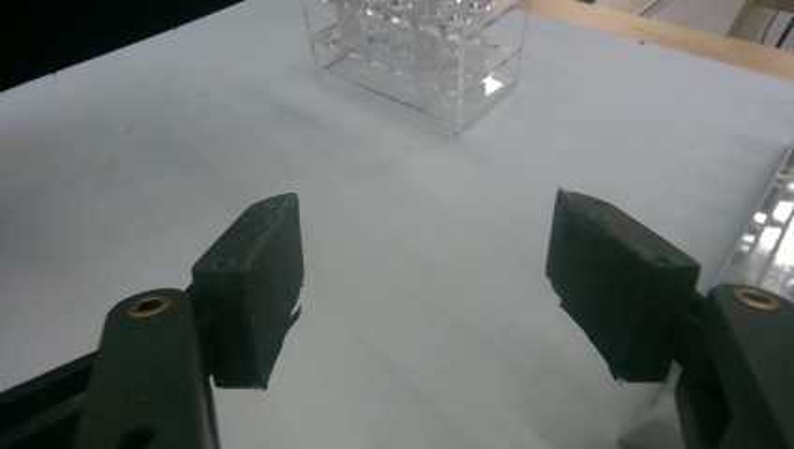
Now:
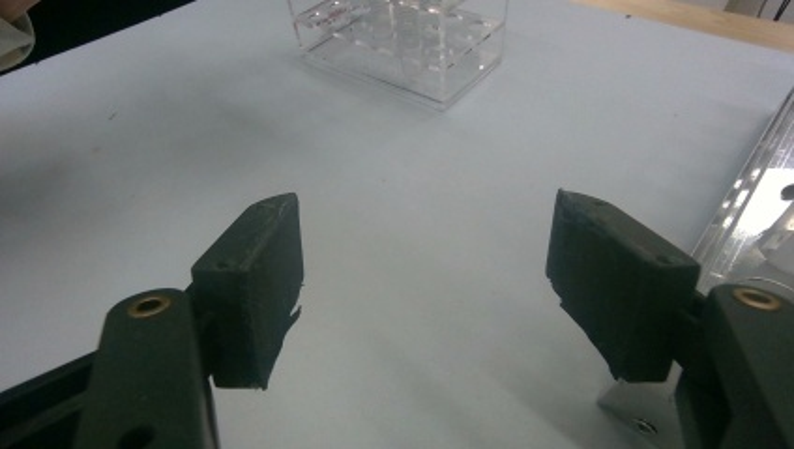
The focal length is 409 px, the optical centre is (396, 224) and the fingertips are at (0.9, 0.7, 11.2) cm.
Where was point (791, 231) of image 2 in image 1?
out of view
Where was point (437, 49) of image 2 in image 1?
[455, 73]
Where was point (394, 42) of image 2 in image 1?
[411, 64]
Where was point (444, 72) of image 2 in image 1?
[462, 96]
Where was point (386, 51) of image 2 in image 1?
[403, 73]
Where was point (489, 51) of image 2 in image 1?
[506, 75]
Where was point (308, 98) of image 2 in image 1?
[323, 116]
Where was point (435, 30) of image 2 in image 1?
[452, 54]
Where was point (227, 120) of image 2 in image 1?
[241, 136]
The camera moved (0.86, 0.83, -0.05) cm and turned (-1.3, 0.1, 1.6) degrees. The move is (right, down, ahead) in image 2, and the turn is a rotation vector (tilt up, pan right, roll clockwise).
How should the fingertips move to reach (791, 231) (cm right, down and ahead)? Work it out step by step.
Match in image 1: out of view, so can't triangulate
Depth by eye ≈ 13.8 cm
Right of the camera ≈ 13.5 cm
Down from the camera ≈ 0.2 cm
From the fingertips = (right, down, depth) - fingertips = (13.5, 0.2, 13.8) - (0.9, 0.7, 11.2) = (12.6, -0.5, 2.6) cm
Would the fingertips close on that exact spot? no
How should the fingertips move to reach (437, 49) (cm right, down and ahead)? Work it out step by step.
Match in image 1: (455, 73)
Lens distortion: small
Corrected for the turn = (455, 73) rotated by (1.3, -0.1, -1.6) degrees = (450, 61)
Shift in x = 450 - 437 = 13 px
Pixels from centre = 450 - 396 = 54 px
Depth = (focal length * move right - pixels from centre * move ahead) / shift = (409 * 0.86 - 54 * (-0.05)) / 13 = (351.74 - (-2.7)) / 13 = 354.44 / 13 = 27.3 cm
Right of the camera = (x - centre x) * depth / focal length = (437 - 396) * 27.3 / 409 = 2.7 cm
Down from the camera = (y - centre y) * depth / focal length = (49 - 224) * 27.3 / 409 = -11.7 cm
From the fingertips = (right, down, depth) - fingertips = (2.7, -11.7, 27.3) - (0.9, 0.7, 11.2) = (1.8, -12.4, 16.1) cm
Would the fingertips close on that exact spot? no
